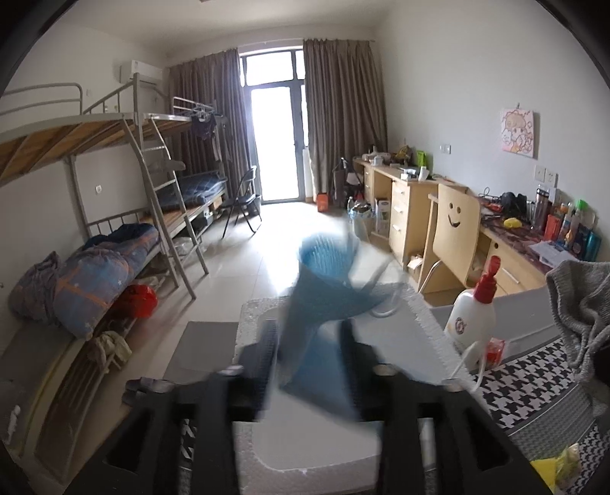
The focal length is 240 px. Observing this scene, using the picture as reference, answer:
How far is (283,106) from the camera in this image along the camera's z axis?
112.07 inches

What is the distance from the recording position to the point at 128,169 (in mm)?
2001

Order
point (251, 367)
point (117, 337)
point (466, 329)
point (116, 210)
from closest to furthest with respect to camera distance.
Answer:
1. point (251, 367)
2. point (466, 329)
3. point (117, 337)
4. point (116, 210)

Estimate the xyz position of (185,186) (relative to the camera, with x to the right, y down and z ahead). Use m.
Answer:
(-1.644, -1.071, 2.748)

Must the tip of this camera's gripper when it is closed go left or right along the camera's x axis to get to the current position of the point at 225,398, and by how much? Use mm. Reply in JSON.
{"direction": "left", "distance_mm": 26}

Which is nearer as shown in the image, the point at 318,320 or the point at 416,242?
the point at 318,320

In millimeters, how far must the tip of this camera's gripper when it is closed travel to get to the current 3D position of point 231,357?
259

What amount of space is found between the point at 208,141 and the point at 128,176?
130.4 centimetres

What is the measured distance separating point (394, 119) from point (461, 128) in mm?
1482

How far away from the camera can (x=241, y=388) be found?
7.3cm

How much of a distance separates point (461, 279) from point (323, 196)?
7.801 feet

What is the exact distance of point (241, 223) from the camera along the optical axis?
9.628 ft

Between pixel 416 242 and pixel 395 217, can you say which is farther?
pixel 395 217

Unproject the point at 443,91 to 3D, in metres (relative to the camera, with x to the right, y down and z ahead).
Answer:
(1.179, -1.489, 1.332)

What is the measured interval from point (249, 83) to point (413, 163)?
257.8 centimetres

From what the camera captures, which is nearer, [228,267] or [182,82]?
[228,267]

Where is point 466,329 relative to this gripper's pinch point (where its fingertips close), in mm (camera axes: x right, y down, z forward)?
(185, 40, 87)

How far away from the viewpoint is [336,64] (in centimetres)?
237.6

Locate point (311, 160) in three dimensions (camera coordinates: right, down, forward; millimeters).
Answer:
(69, -1485, 3103)

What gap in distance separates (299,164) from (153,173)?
231.5 centimetres

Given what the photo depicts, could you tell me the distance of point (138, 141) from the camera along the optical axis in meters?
1.146

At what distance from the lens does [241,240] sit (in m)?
2.476

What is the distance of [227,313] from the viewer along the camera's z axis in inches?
58.22

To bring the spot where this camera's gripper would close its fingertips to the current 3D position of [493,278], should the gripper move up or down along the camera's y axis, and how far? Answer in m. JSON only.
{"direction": "up", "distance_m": 0.020}

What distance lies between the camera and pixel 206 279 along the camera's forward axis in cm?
183.9

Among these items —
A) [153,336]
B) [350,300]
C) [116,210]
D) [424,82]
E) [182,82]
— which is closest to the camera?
[350,300]

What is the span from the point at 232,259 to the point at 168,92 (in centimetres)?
296.8
